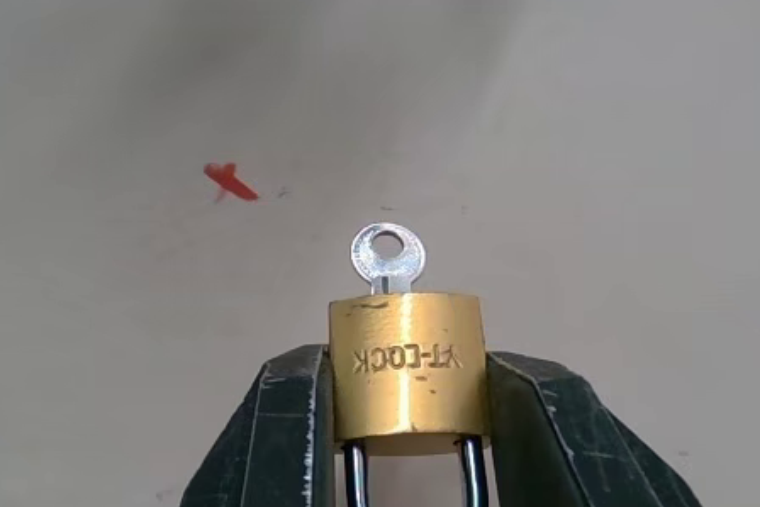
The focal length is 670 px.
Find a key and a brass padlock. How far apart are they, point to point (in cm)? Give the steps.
Key: pixel (387, 258), depth ≈ 11.3 cm
Brass padlock: pixel (409, 368), depth ≈ 9.3 cm
Gap across the image ≈ 1.8 cm
Depth gap = 11.3 − 9.3 = 2.0 cm
Straight-line distance = √(gap across the image² + depth gap²) = √(1.8² + 2.0²) = 2.7 cm
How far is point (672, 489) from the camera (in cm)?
6.8
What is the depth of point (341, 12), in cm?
19.3
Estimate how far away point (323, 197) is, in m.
0.160
